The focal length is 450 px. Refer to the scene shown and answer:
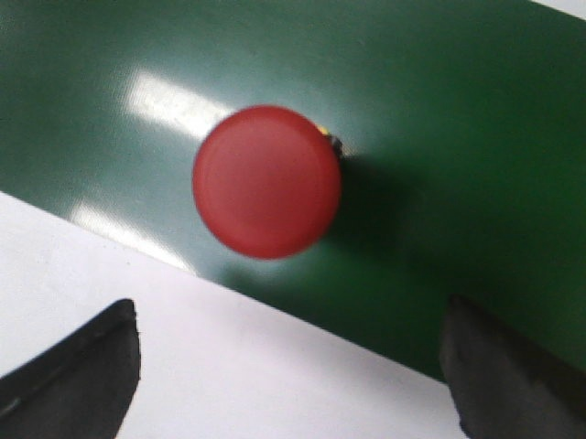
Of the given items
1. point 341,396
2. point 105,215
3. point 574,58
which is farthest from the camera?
point 341,396

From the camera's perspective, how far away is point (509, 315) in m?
0.180

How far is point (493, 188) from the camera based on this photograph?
177 mm

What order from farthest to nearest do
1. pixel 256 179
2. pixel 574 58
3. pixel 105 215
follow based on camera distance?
1. pixel 105 215
2. pixel 574 58
3. pixel 256 179

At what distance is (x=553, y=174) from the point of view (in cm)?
17.5

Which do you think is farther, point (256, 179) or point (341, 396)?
point (341, 396)

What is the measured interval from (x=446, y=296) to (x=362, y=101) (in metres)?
0.085

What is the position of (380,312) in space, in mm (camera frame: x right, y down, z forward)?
(37, 42, 185)

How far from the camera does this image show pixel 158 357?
27.2cm

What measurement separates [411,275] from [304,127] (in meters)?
0.108

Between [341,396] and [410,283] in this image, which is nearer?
[410,283]

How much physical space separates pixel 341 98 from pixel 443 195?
0.056 meters

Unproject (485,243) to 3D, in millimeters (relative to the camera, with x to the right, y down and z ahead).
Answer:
(77, 14, 179)

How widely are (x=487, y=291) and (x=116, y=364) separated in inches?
5.57

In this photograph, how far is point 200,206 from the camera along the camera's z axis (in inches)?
3.95

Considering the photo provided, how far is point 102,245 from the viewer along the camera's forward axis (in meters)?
0.270

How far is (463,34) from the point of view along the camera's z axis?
0.573 feet

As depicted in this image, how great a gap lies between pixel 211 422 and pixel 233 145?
8.92 inches

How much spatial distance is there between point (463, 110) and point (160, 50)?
0.125 meters

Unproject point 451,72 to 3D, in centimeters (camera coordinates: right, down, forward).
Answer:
(6.3, -5.3, 17.6)

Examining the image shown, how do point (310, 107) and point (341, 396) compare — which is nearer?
point (310, 107)

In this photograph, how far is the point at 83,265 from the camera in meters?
0.272

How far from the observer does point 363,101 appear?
0.180 metres
